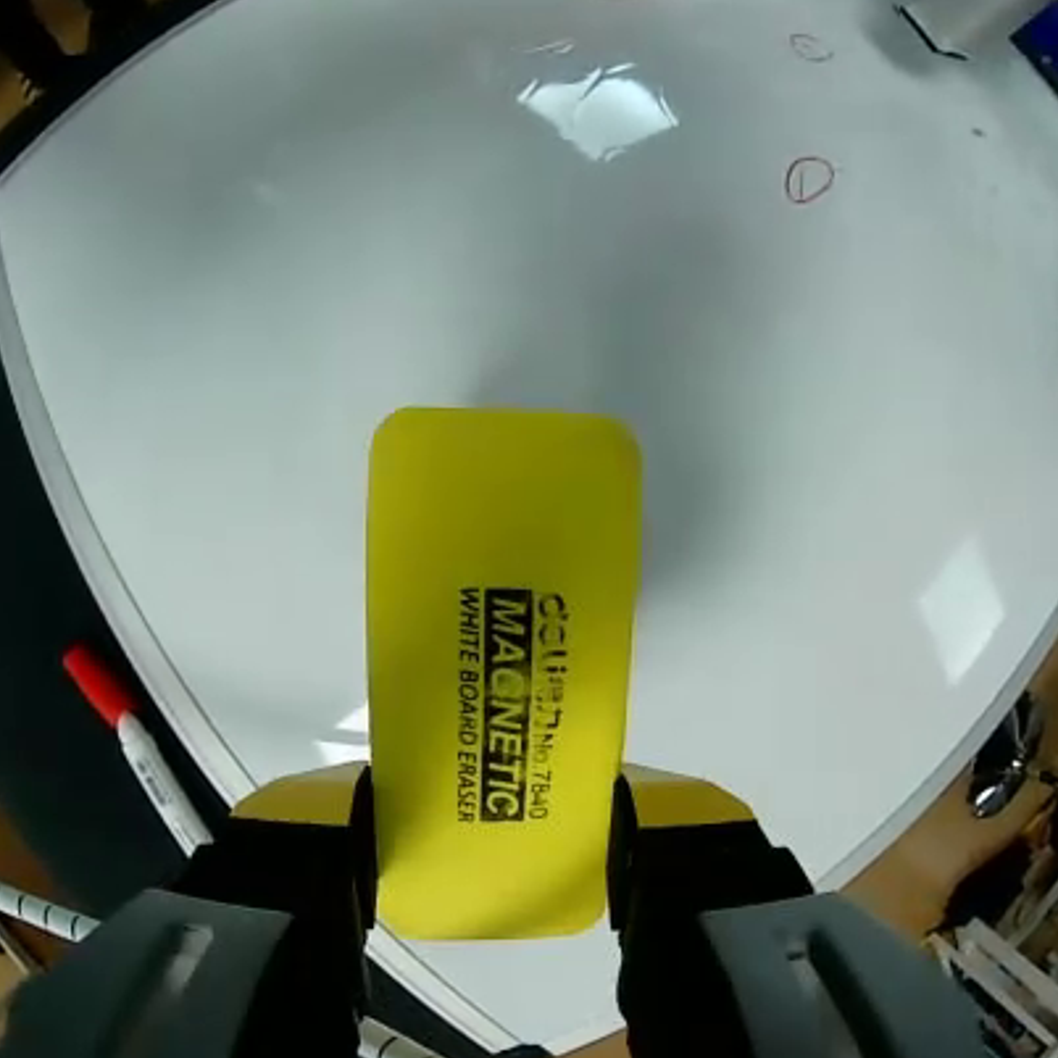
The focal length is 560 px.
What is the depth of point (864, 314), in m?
0.183
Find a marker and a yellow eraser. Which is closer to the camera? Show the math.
Marker: pixel (96, 682), depth ≈ 18.2 cm
Yellow eraser: pixel (506, 511), depth ≈ 9.3 cm
Comparison: 9.3 < 18.2
Answer: yellow eraser
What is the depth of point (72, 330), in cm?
18.6
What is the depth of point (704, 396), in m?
0.184
